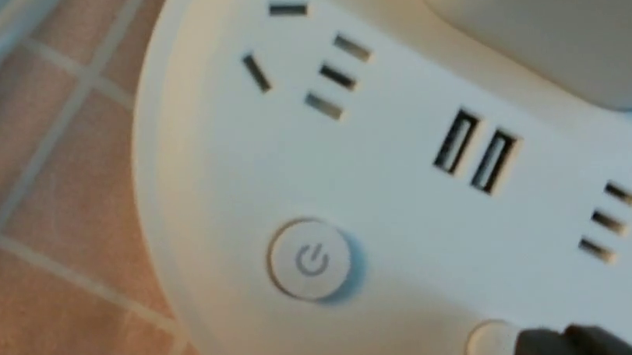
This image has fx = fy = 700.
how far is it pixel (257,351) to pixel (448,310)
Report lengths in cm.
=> around 3.8 cm
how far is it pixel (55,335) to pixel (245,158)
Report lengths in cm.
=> around 6.1 cm
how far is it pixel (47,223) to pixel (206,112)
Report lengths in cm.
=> around 4.8 cm
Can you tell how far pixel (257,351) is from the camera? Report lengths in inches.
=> around 5.3 in
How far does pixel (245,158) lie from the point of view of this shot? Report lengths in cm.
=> around 13.3 cm
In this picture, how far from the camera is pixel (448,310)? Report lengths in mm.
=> around 139 mm
